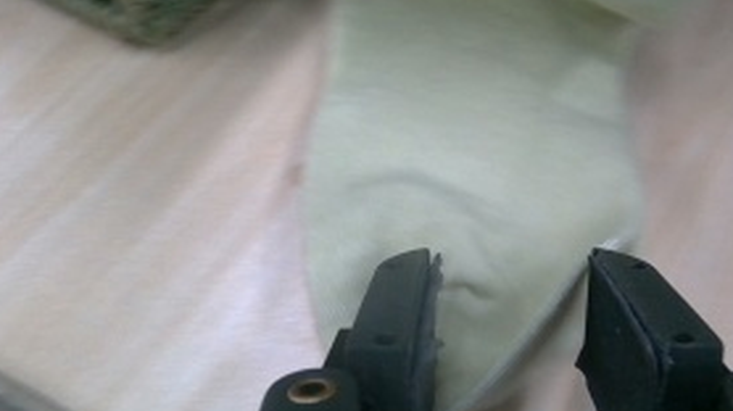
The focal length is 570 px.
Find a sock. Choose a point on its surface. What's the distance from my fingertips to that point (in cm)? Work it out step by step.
Where the fingertips would meet: at (508, 293), depth ≈ 11.2 cm
Sock: at (473, 164), depth ≈ 12.7 cm
Ahead = object depth − fingertip depth = 12.7 − 11.2 = 1.5 cm
Right of the fingertips ≈ -0.6 cm
Down from the fingertips ≈ -2.8 cm
Distance = √(ahead² + right² + down²) = √(1.5² + (-0.6)² + (-2.8)²) = 3.2 cm
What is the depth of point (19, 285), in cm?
11.4
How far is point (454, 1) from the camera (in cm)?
15.6
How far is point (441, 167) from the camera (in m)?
0.125
